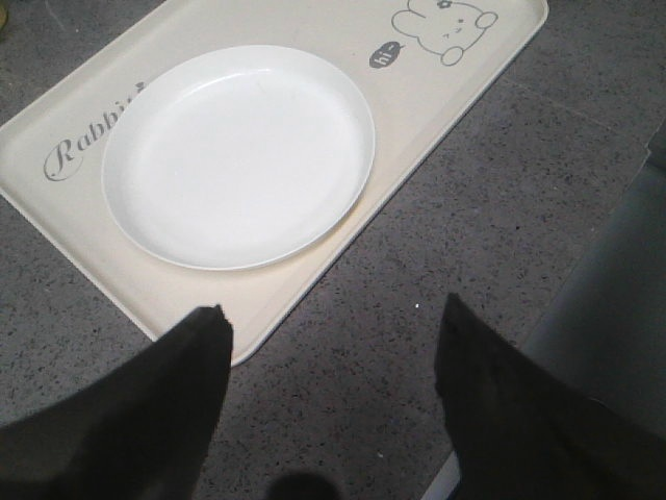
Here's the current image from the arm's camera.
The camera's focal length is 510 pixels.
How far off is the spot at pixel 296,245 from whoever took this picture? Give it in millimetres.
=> 316 millimetres
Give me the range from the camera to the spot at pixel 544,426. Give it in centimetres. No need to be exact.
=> 7 centimetres
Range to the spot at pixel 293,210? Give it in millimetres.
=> 333 millimetres
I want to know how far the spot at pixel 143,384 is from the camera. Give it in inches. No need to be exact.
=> 3 inches
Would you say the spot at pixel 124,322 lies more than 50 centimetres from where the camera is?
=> no
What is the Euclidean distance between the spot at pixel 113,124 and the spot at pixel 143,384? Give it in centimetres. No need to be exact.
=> 35 centimetres
